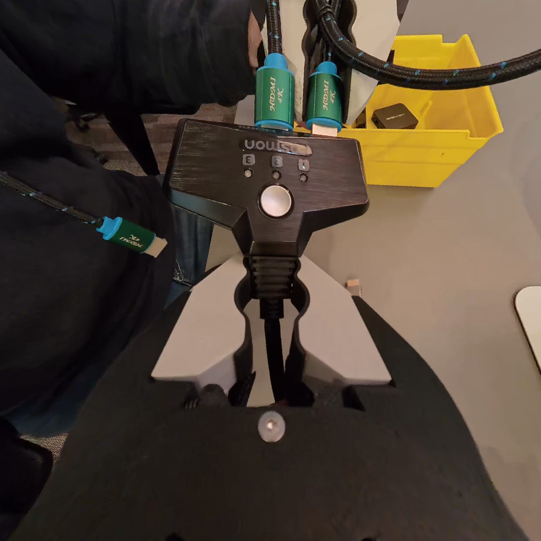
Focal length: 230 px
From the camera, how far is the spot at pixel [197, 296]? Measure in meters. Tell me briefly.
=> It's roughly 0.092 m from the lens.
depth of the spot at pixel [469, 325]
Measure in meters. Tell me briefly.
=> The depth is 0.280 m.
Check: the spot at pixel [434, 224] nearer than 0.2 m to camera?
=> No.
the spot at pixel [259, 18] vs the spot at pixel [152, 138], which is further away
Tell me briefly.
=> The spot at pixel [152, 138] is deeper.
